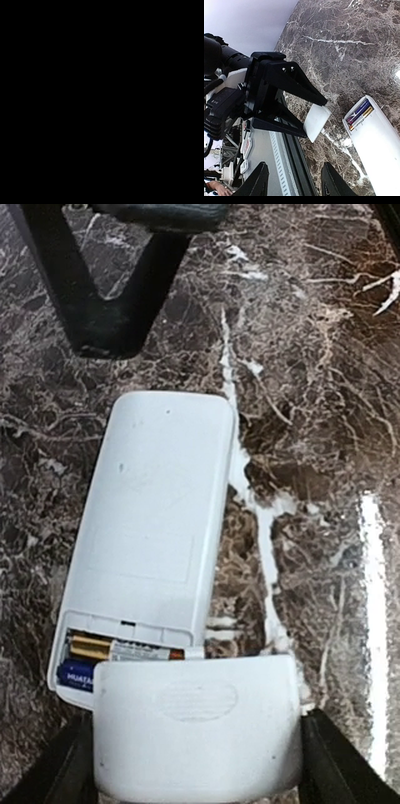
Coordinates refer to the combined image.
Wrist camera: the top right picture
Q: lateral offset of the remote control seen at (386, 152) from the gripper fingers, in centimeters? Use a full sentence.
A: Taken left-right from the claw, the remote control seen at (386, 152) is located 9.7 centimeters right.
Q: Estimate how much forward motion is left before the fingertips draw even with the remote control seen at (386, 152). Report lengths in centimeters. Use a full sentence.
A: The approach-axis offset between the TCP and the remote control seen at (386, 152) is 2.3 centimeters.
